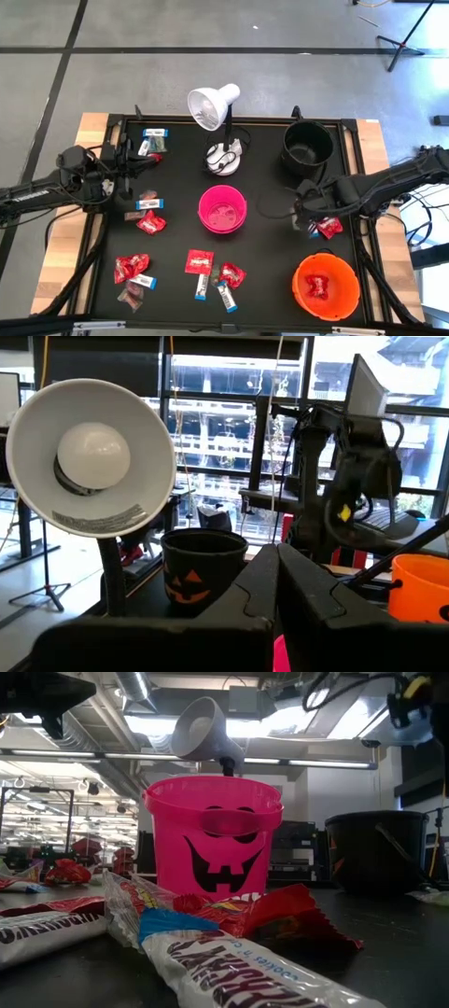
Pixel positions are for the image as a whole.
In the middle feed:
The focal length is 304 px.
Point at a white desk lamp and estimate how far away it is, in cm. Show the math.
Location: (90, 458)
Endpoints: (52, 524), (169, 435)
Size in the image = sqrt((169 - 52)^2 + (524 - 435)^2) = 147 px
Actual size ≈ 12.3 cm
Depth = focal length * actual size / size in the image = 304 * 12.3 / 147 = 25.4 cm
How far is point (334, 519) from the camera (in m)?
0.553
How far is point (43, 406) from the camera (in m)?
0.223
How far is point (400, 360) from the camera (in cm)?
292.8
